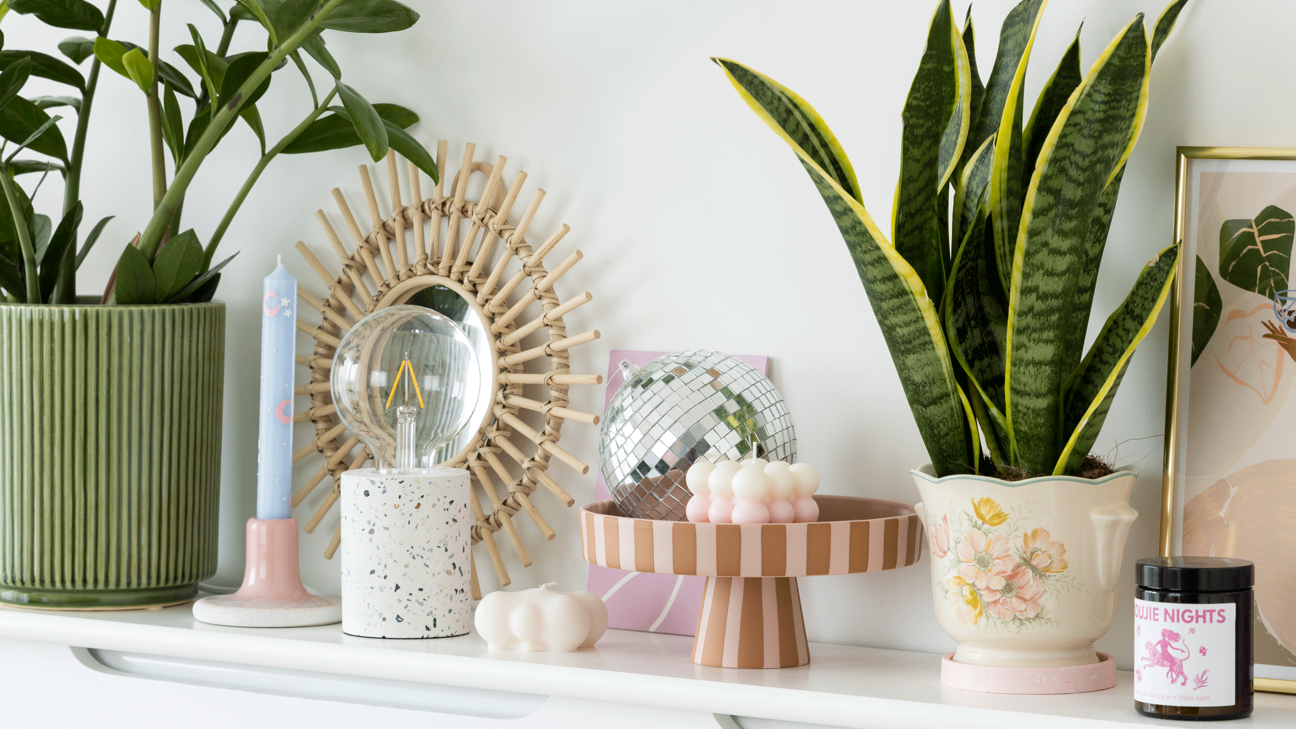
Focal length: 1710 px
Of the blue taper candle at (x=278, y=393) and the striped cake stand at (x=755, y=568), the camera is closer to the striped cake stand.
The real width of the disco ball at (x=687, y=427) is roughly 137 mm.
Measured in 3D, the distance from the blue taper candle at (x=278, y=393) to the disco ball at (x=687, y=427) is 348 mm.
